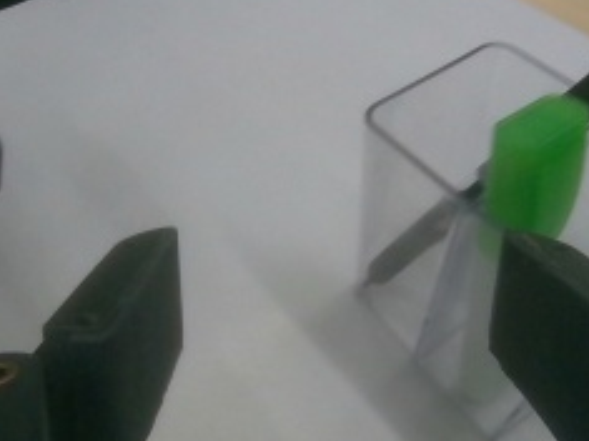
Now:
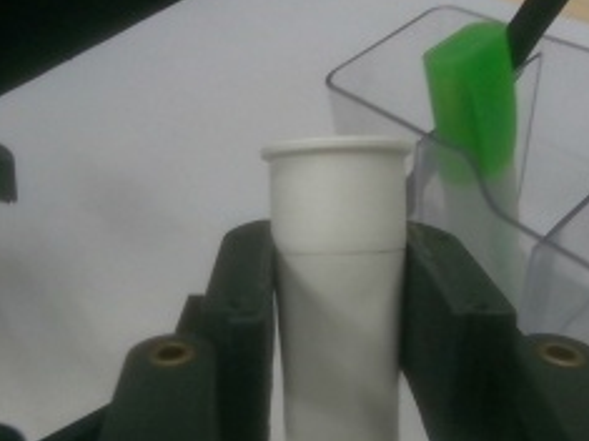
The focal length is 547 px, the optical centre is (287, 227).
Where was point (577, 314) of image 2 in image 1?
out of view
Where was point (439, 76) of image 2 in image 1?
[506, 155]
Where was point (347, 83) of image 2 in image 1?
[386, 123]
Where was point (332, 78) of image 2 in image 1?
[372, 114]
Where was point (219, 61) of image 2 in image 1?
[221, 25]
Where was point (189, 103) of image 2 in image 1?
[185, 71]
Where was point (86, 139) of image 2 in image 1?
[68, 95]
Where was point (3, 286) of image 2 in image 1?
out of view
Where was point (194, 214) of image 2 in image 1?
[184, 203]
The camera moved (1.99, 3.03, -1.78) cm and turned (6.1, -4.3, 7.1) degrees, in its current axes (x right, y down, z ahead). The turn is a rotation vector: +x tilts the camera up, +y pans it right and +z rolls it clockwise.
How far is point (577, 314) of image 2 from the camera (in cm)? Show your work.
In image 1: out of view, so can't triangulate
Depth by eye ≈ 14.8 cm
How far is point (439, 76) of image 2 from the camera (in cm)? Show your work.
In image 1: (506, 155)
Lens distortion: small
Corrected for the turn = (506, 155) rotated by (-6.1, 4.3, -7.1) degrees = (545, 183)
Shift in y = 183 − 76 = 107 px
Pixels from centre = 183 − 227 = -44 px
Depth = (focal length × move down − pixels from centre × move ahead) / shift = (547 × 3.03 − (-44) × (-1.78)) / 107 = (1657.41 − 78.32) / 107 = 1579.09 / 107 = 14.8 cm
